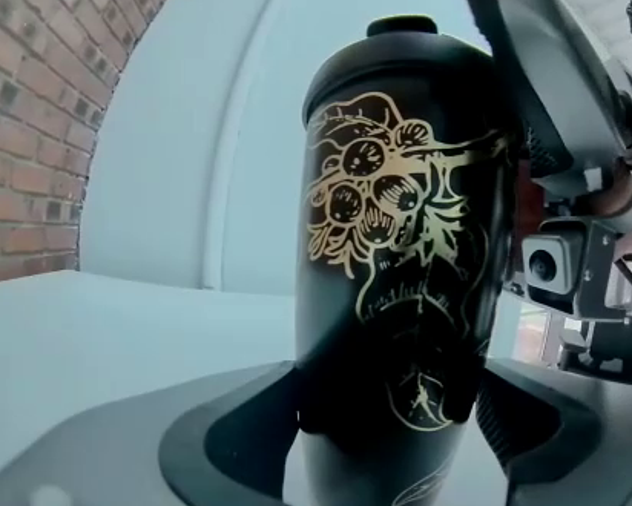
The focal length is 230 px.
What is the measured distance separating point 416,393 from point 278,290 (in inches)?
20.13

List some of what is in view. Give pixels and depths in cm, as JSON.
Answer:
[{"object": "black bottle", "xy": [404, 276], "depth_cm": 6.9}]

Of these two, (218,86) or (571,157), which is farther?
(218,86)

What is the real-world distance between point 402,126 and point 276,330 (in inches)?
18.78

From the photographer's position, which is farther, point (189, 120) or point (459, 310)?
point (189, 120)

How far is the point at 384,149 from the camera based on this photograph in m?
0.07

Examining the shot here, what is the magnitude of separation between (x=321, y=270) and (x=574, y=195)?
0.399 feet

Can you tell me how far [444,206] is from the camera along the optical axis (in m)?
0.06

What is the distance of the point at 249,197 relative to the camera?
0.55 meters

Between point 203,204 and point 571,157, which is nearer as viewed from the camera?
point 571,157

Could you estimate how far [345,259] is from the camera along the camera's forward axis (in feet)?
0.25

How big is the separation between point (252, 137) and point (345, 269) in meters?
0.57

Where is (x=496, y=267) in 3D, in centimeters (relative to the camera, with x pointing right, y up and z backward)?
(6.2, -0.5, -6.5)

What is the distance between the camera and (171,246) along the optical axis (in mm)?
531

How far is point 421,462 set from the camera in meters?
0.07

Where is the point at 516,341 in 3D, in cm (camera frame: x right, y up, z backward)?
(72.7, -34.7, -62.2)

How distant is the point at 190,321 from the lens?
471 millimetres

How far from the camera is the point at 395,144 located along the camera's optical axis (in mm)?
68
